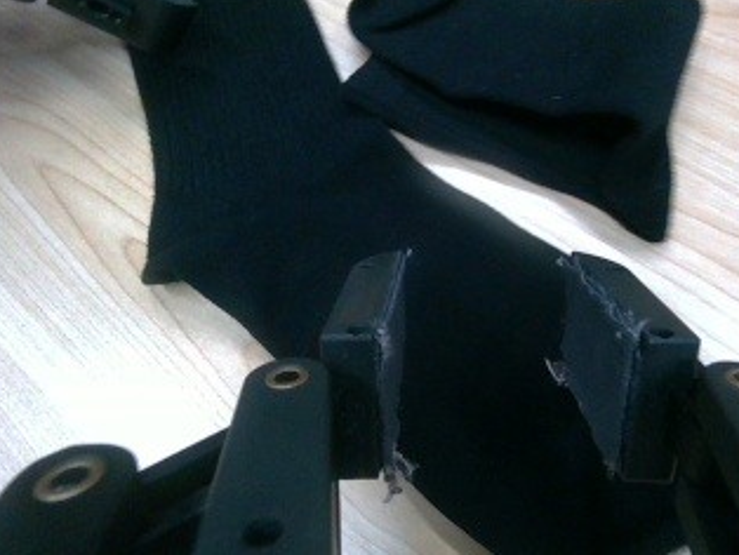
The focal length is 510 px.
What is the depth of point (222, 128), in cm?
18.4
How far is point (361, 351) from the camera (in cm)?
7.3
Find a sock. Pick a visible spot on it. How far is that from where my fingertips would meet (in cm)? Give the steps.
Where the fingertips would meet: pixel (474, 311), depth ≈ 11.2 cm
Sock: pixel (523, 78), depth ≈ 17.8 cm
Forward = object depth - fingertip depth = 17.8 - 11.2 = 6.6 cm
Right of the fingertips ≈ 2.3 cm
Down from the fingertips ≈ -7.7 cm
Total distance = sqrt(forward^2 + right^2 + down^2) = sqrt(6.6^2 + 2.3^2 + (-7.7)^2) = 10.4 cm
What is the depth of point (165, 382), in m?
0.15
